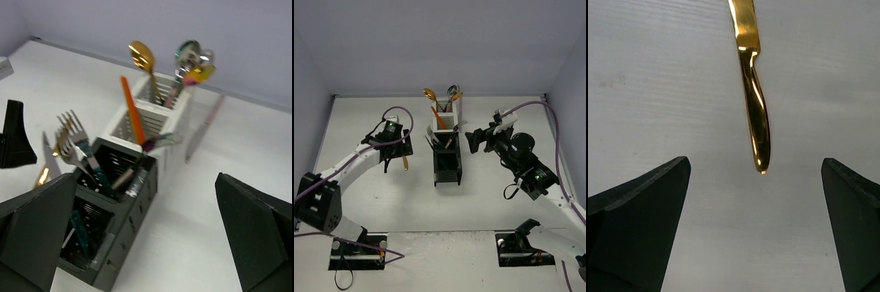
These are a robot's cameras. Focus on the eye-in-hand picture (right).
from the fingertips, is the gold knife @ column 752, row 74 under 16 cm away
yes
